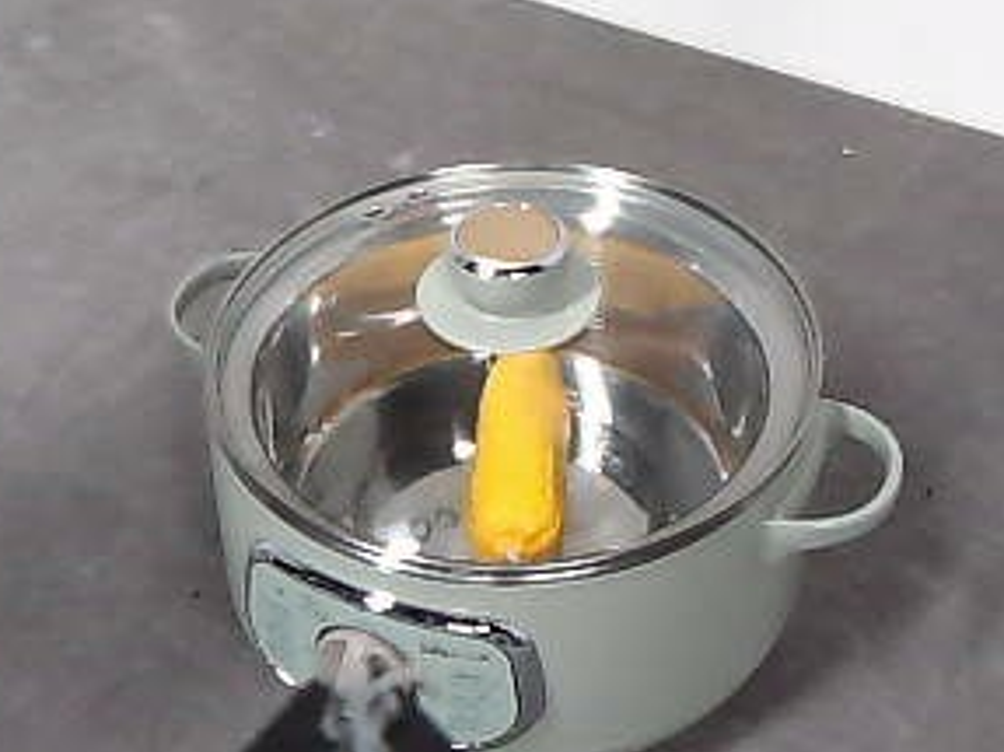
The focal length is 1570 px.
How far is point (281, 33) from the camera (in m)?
1.043
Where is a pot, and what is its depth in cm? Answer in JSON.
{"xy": [358, 484], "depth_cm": 70.4}
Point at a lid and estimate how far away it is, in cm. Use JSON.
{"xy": [568, 320], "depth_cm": 58.1}
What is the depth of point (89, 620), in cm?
70.4
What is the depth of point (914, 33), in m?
0.916
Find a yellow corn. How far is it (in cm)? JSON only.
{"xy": [515, 501], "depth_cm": 61.7}
